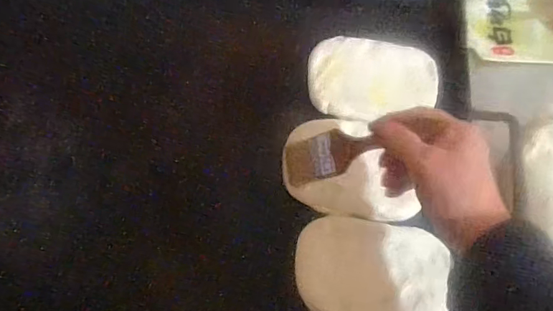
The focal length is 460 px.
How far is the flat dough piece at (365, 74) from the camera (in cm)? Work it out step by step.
Edges: (307, 76), (439, 85)
Physical span ≈ 16.2 cm
Span in the image = √((439 - 307)² + (85 - 76)²) = 132 px
Distance from the camera = focal length × physical span / span in the image = 460 × 16.2 / 132 = 56.5 cm
